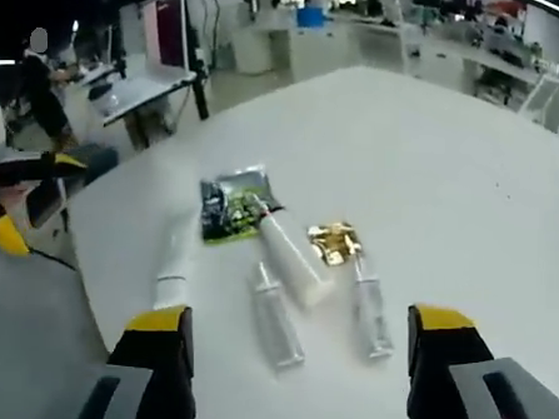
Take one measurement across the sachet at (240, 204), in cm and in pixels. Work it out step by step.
Real size: about 11.5 cm
Edges: (202, 215), (273, 195)
Size in the image = sqrt((273 - 202)^2 + (215 - 195)^2) = 74 px
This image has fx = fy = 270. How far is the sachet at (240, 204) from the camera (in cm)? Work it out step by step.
Depth = focal length * real size / size in the image = 270 * 11.5 / 74 = 42.0 cm
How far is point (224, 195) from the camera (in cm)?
41.6
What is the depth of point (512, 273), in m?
0.26
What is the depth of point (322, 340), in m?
0.24
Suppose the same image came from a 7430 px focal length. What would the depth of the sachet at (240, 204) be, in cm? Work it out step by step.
Depth = focal length * real size / size in the image = 7430 * 11.5 / 74 = 1154.7 cm
